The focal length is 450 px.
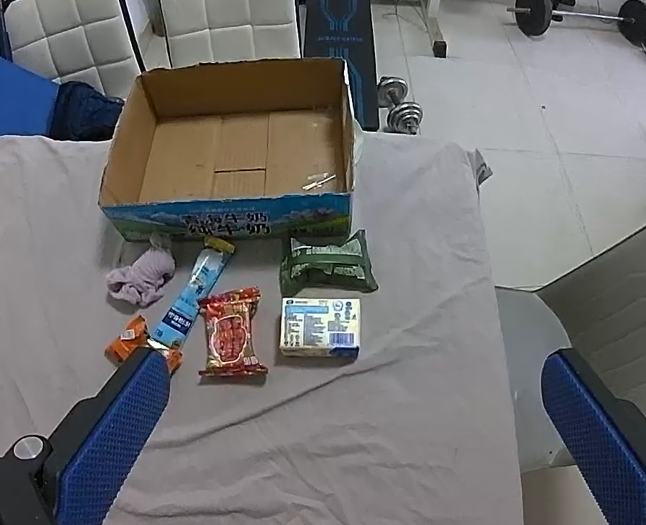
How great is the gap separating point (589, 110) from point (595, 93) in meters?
0.16

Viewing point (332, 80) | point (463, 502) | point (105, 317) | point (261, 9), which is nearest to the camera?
point (463, 502)

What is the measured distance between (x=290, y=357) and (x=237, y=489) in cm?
19.9

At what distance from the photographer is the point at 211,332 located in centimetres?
61.4

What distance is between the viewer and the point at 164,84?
2.413 ft

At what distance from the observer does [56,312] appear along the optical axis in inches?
24.21

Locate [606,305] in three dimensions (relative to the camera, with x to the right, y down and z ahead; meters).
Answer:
(0.638, 0.113, 0.861)

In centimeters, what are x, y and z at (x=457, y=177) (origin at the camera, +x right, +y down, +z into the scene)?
(23.7, -14.8, 75.1)

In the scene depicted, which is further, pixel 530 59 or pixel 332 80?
pixel 530 59

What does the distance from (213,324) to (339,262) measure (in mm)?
204

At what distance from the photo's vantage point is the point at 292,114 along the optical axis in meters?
0.80

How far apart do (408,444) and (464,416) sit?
8.7 centimetres

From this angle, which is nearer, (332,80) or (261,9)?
(332,80)

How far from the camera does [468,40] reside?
1843 mm

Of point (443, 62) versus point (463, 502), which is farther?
point (443, 62)

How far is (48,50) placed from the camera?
939 millimetres

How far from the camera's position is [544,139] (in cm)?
159.4

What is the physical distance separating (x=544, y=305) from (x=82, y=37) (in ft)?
4.64

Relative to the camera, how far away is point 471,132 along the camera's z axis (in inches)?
62.80

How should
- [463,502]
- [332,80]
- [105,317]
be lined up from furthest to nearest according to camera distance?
[332,80]
[105,317]
[463,502]

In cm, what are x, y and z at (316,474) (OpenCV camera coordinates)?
(-1.2, 27.7, 53.3)

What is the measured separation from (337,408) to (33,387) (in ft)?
1.51

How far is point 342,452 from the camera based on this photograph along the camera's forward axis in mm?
546
